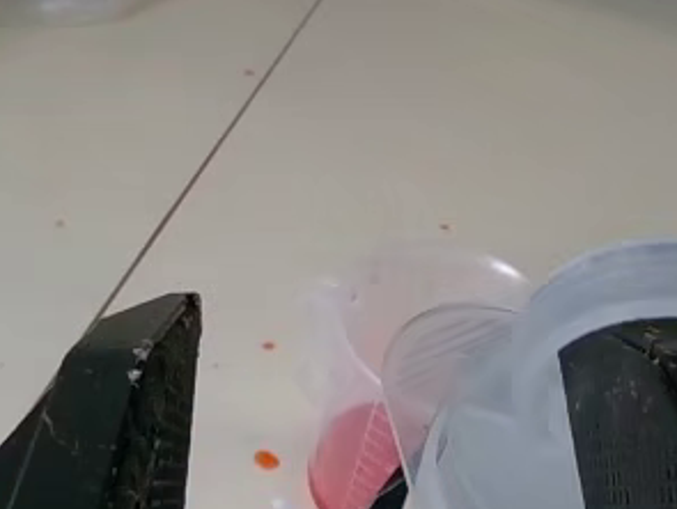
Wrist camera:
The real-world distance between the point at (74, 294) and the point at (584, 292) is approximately 0.307 metres.
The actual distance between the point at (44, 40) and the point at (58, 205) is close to 0.153 metres.
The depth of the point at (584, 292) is 0.105 metres.
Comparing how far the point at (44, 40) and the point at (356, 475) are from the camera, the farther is the point at (44, 40).
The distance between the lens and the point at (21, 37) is 0.521 metres.
